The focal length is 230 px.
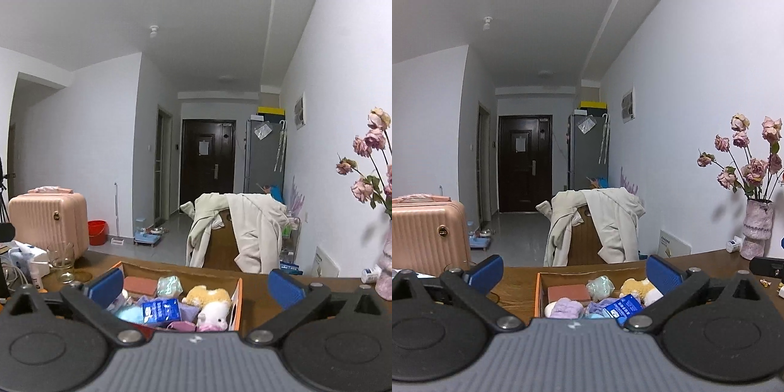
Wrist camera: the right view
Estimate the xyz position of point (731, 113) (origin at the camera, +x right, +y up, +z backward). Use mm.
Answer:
(727, 414, -911)

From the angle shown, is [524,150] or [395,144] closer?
[395,144]

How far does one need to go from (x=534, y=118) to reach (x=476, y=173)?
1963 mm

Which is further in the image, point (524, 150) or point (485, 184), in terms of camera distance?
point (524, 150)

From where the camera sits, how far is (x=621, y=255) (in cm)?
121.7

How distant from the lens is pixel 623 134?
8.351 feet

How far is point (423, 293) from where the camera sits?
0.065 meters

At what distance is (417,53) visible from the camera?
1928 mm

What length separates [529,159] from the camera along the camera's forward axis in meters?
4.633

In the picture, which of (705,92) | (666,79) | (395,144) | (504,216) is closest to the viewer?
(705,92)

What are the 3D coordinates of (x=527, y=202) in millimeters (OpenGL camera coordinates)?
(-1295, -130, -4727)

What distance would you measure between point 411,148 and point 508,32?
1.890 meters

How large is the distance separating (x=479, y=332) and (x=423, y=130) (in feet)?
10.068

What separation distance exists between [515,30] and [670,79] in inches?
75.29

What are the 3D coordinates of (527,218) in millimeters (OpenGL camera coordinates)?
(-1155, -436, -4224)

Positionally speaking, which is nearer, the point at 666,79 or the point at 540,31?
the point at 666,79

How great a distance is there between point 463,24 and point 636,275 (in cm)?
282.6

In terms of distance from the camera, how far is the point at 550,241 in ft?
3.923

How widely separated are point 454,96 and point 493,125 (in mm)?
2012

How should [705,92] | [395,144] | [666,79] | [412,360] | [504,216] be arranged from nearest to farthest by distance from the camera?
[412,360] → [705,92] → [666,79] → [395,144] → [504,216]

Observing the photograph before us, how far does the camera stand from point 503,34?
2.077m

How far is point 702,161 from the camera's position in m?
0.863

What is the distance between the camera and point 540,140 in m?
4.626
